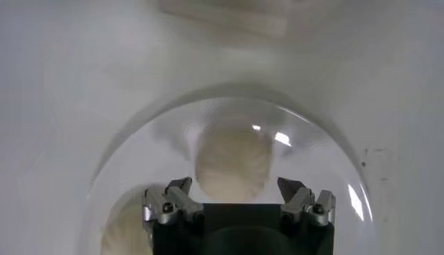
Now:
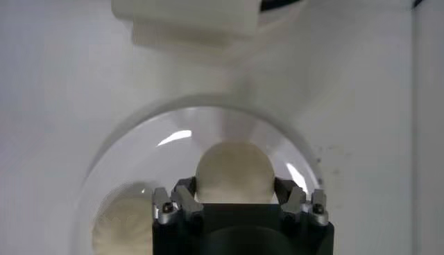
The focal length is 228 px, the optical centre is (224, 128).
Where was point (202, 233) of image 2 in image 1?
on the gripper
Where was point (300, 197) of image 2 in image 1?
on the gripper
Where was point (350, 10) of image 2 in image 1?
out of view
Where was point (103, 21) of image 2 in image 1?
out of view
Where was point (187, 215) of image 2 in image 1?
on the gripper
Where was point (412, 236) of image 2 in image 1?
out of view
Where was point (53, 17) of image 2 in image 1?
out of view
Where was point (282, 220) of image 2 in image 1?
on the gripper
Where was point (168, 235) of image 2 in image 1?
on the gripper
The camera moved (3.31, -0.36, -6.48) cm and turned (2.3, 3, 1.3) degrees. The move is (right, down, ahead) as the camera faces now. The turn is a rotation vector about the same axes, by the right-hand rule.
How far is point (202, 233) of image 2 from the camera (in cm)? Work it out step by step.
Same point in image 1: it moves with the camera, so can't triangulate
Depth by eye: about 13.5 cm
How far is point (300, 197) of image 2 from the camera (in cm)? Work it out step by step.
Same point in image 1: it moves with the camera, so can't triangulate
Depth by eye: about 17.2 cm
